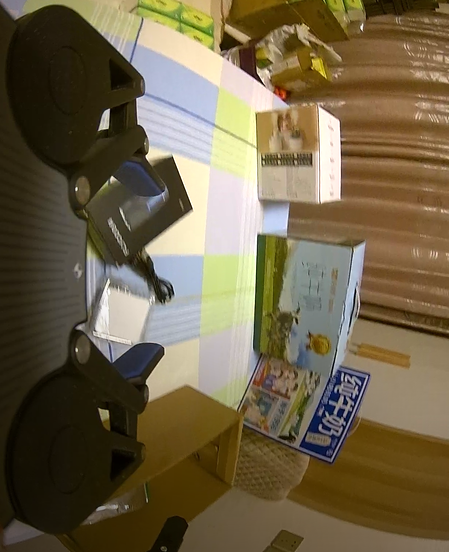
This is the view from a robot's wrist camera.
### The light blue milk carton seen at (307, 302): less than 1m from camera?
yes

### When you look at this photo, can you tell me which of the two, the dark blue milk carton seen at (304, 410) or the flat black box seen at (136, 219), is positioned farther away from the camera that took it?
dark blue milk carton

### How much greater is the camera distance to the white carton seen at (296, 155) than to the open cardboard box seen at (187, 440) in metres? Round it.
0.13

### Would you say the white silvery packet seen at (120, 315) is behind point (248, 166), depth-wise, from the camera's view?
no

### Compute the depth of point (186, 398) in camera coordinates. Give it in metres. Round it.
0.43

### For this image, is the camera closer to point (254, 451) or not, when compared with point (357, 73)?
yes

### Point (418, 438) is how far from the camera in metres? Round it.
0.47

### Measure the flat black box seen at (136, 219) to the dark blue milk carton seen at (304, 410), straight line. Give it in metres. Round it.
0.54

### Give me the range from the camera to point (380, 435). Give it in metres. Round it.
0.54

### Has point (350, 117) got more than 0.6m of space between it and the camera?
yes

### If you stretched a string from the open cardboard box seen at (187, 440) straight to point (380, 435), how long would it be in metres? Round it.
0.55

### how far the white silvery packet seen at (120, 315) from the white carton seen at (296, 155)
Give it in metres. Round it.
0.40

